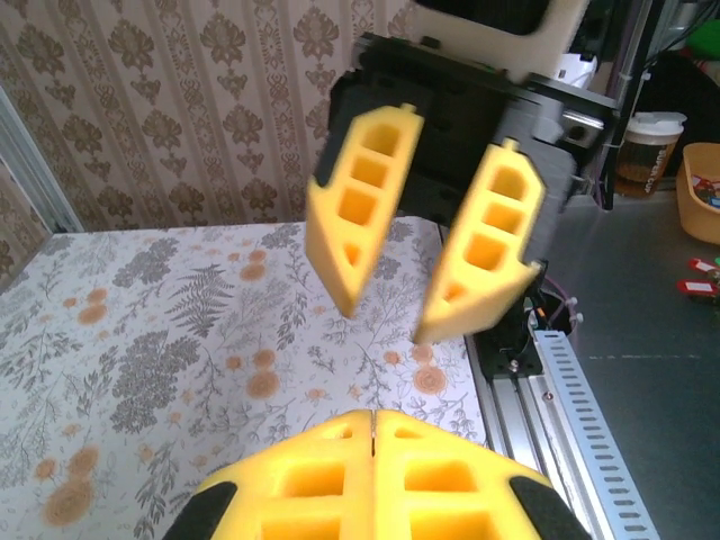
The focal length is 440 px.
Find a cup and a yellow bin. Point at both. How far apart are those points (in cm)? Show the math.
Cup: pixel (654, 134), depth ≈ 71.7 cm
Yellow bin: pixel (701, 156), depth ≈ 79.2 cm
Offset in the image plane ≈ 13.7 cm
Depth offset = 79.2 - 71.7 = 7.5 cm
Straight-line distance = √(offset in the image plane² + depth offset²) = √(13.7² + 7.5²) = 15.6 cm
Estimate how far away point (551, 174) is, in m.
0.133
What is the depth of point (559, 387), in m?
0.510
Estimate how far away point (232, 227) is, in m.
0.792
